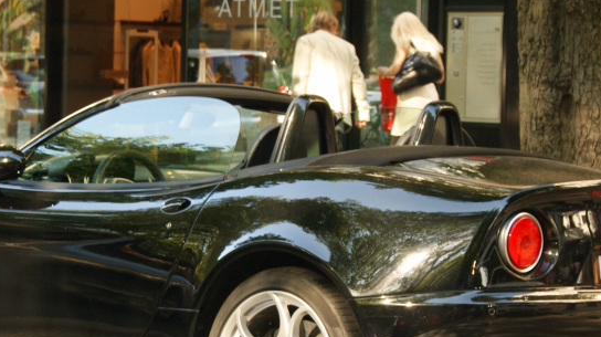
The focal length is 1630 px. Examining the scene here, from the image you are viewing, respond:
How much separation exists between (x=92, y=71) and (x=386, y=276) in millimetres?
14965

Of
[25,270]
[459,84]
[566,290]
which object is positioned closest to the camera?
[566,290]

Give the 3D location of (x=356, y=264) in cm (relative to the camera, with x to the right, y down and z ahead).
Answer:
(18, 32, 540)

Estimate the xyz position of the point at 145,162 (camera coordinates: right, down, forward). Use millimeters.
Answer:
(-618, -23, 6469)

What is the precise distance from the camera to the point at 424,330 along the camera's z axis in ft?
17.1

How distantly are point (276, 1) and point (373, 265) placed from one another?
12322 millimetres

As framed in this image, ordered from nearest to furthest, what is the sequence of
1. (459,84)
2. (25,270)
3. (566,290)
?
(566,290)
(25,270)
(459,84)

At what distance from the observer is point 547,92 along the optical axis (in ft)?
30.4

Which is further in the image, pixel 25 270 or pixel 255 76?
pixel 255 76

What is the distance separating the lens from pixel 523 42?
9410 millimetres

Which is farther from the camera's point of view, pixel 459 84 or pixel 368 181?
pixel 459 84

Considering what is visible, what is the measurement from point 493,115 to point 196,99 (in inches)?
393

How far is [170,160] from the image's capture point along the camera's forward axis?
21.0 ft

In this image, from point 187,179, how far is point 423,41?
344 inches

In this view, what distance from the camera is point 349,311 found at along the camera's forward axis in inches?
214

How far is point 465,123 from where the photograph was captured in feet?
52.7

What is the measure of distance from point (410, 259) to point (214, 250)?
2.63ft

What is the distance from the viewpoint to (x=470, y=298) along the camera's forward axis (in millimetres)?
5195

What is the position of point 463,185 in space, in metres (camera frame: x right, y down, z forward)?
(0.54, 0.06, 5.43)

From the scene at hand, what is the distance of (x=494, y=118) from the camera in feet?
53.0

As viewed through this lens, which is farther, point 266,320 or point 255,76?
point 255,76

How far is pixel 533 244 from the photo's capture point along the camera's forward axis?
5.32 metres

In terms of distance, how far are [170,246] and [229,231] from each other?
0.29 m
